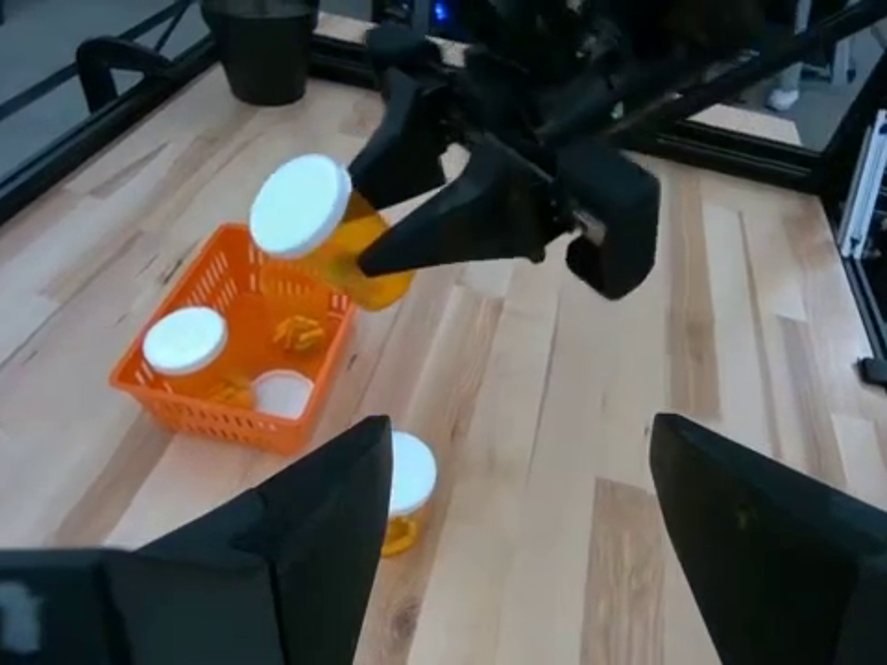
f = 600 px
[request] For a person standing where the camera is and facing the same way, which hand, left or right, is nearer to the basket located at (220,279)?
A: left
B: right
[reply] A
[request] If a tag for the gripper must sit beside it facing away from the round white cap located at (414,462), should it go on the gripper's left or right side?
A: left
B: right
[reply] B
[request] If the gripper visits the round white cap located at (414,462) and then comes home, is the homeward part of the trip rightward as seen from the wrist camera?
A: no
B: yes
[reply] B
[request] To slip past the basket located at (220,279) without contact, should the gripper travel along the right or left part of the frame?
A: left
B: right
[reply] B
